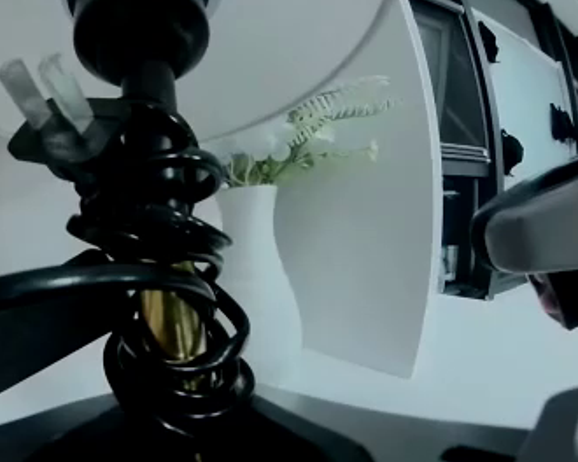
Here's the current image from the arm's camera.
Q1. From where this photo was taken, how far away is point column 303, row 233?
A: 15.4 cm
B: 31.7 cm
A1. B

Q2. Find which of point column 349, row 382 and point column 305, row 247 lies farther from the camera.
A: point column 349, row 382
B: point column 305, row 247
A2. B

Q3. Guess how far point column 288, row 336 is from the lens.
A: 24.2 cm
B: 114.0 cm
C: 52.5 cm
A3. A

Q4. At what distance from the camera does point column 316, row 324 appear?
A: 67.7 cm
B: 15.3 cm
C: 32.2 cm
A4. C

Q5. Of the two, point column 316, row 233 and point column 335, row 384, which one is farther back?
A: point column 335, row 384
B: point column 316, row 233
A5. B

